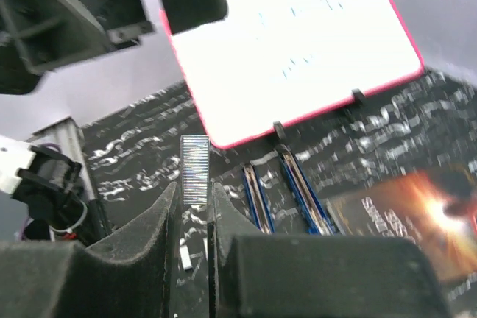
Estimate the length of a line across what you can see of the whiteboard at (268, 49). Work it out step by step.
True size ≈ 41.3 cm
Edge pixels: (186, 81), (391, 2)
Apparent size = √((391 - 186)² + (81 - 2)²) = 220 px
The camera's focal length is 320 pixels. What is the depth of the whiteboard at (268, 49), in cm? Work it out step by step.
Distance from the camera = focal length · true size / apparent size = 320 · 41.3 / 220 = 60.1 cm
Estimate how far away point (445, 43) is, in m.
0.637
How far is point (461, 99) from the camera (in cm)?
57.7
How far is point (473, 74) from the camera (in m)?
0.607
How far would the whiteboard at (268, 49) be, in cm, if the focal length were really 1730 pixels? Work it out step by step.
Distance from the camera = focal length · true size / apparent size = 1730 · 41.3 / 220 = 324.8 cm
